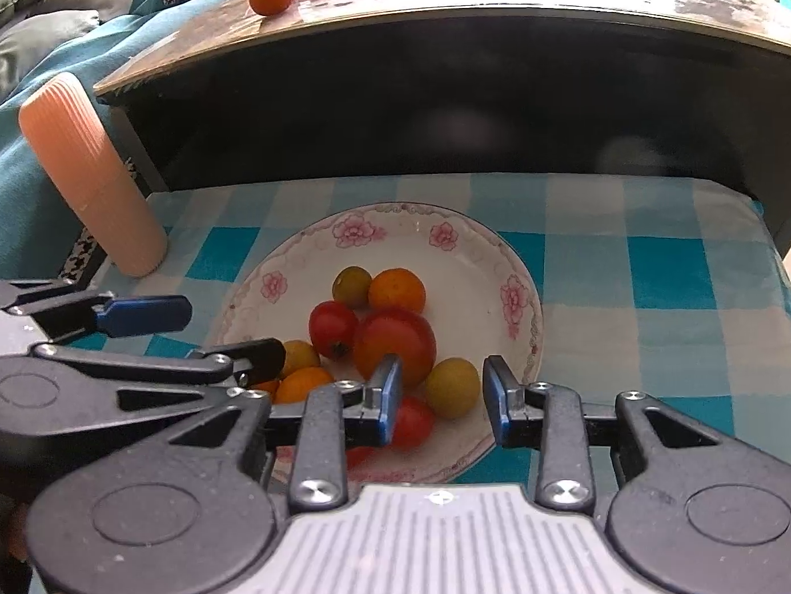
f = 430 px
* **d(the peach ribbed cylinder seen at (90, 179), the cloth seen at (667, 270)):** 40.9 cm
* **grip width for the yellow-green fruit seen at (453, 387):** 2.9 cm
* **spatial distance the yellow-green fruit seen at (453, 387) to the dark table seen at (496, 87):** 18.1 cm
* **more distant of the peach ribbed cylinder seen at (90, 179) / the yellow-green fruit seen at (453, 387):** the peach ribbed cylinder
